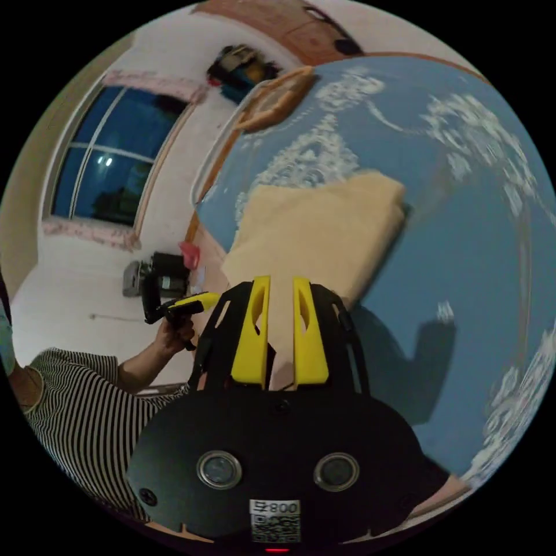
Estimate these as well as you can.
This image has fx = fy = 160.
The spot at (197, 286) or the spot at (415, 339), farther from camera? Reply in plain English. The spot at (197, 286) is further.
I need to know: is the spot at (354, 201) nearer the camera than the spot at (269, 158) is? yes
Could you estimate how far the spot at (337, 168) is from the camera? Reply in plain English. Depth: 10.2 inches.
